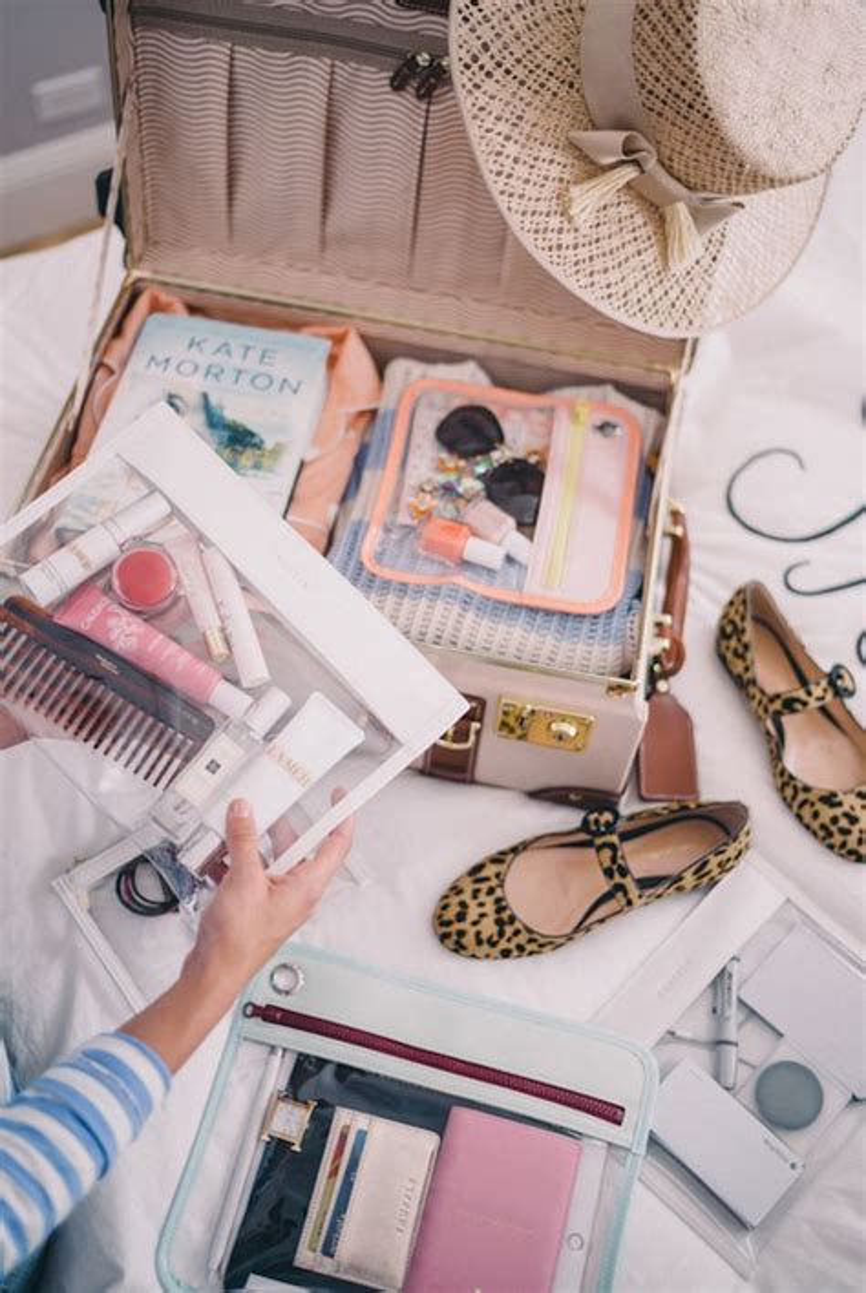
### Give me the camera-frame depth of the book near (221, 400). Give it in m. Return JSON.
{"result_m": 1.172}

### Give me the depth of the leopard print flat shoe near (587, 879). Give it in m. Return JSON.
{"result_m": 1.135}

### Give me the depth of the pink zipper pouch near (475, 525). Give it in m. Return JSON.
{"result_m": 1.121}

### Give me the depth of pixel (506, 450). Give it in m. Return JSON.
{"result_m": 1.169}

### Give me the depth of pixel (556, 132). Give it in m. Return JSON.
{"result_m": 1.017}

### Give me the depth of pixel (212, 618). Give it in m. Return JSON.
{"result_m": 0.999}

